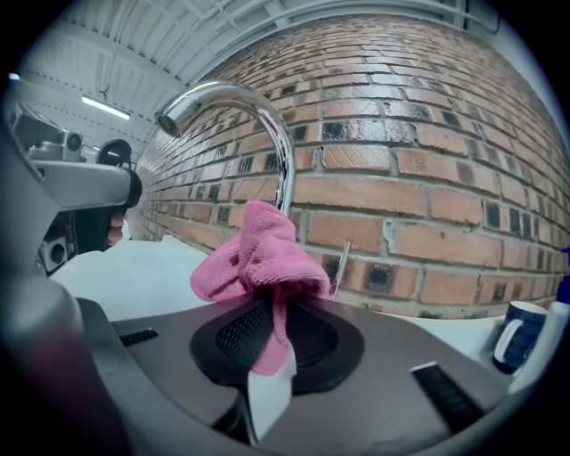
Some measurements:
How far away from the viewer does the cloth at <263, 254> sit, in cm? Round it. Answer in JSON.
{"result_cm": 11}
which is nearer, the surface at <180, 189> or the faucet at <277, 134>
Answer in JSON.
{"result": "faucet at <277, 134>"}
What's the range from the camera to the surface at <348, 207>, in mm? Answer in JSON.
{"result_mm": 192}
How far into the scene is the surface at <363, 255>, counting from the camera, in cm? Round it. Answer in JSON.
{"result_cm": 18}
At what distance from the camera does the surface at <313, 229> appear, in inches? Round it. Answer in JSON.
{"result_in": 8}
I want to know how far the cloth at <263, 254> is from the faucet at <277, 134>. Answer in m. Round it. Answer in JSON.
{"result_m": 0.12}
